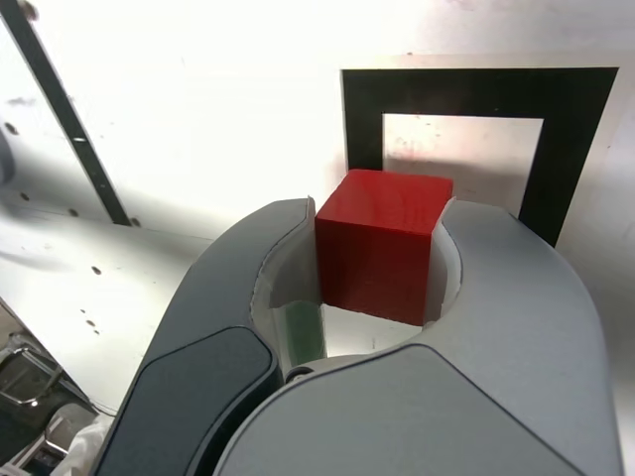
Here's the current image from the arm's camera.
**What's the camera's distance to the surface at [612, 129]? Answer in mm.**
140 millimeters

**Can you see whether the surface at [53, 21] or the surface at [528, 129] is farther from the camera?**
the surface at [53, 21]

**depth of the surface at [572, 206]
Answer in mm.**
162 millimeters

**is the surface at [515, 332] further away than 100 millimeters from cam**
no

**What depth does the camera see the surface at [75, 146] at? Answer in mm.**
253 millimeters

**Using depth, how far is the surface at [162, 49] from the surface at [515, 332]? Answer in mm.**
194 millimeters

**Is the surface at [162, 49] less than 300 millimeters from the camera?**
yes

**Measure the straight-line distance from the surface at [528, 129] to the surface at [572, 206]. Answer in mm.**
41 millimeters

